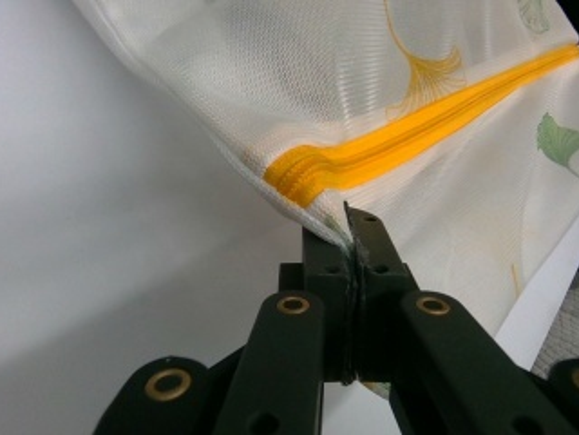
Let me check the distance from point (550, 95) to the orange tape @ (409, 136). 15.4 cm.
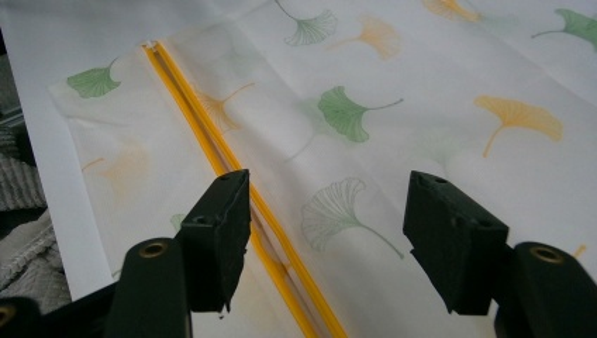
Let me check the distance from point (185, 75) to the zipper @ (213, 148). 8.1 cm.
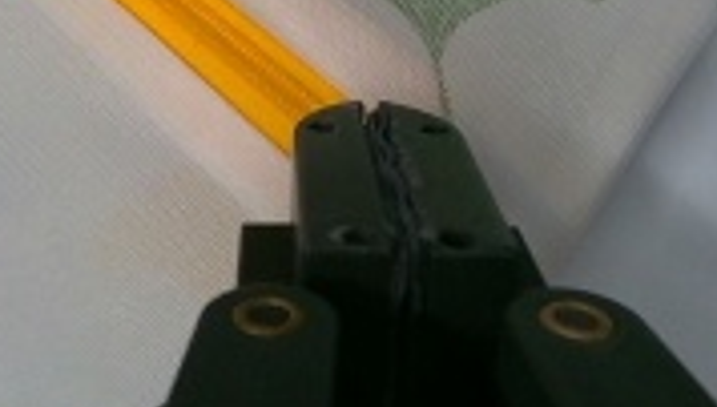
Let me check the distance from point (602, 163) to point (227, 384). 7.1 cm.
